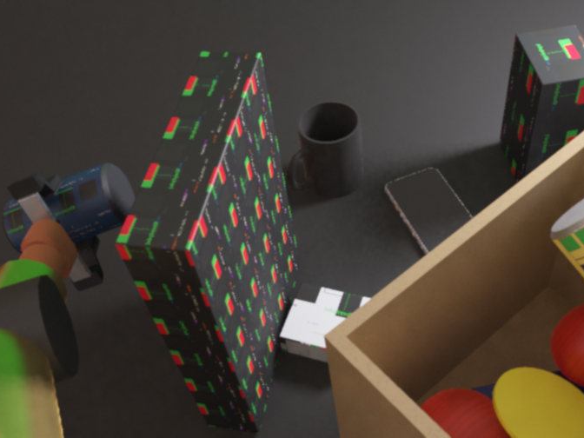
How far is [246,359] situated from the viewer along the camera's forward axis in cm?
61.6

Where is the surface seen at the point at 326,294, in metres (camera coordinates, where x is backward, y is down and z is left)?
(-0.748, 0.082, -0.037)

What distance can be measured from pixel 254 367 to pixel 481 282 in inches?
8.74

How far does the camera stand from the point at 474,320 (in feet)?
2.158

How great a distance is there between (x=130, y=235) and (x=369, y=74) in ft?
2.104

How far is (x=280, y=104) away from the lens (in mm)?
1004

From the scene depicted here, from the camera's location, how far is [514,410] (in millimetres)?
535

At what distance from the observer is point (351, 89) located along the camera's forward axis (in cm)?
100.7

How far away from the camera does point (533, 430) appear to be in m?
0.523

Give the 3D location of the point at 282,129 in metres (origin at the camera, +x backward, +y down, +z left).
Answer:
(-0.969, -0.126, 0.014)

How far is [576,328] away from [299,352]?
285mm

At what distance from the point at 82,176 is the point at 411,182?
1.321 ft

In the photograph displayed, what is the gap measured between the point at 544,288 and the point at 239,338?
1.172 ft

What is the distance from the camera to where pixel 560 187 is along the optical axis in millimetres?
604

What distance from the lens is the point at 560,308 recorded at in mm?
732

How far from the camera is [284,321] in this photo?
759mm

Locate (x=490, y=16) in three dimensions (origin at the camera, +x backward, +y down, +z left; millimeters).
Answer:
(-1078, -316, -310)

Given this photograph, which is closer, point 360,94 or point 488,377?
point 488,377

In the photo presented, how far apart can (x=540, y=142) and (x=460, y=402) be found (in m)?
0.369
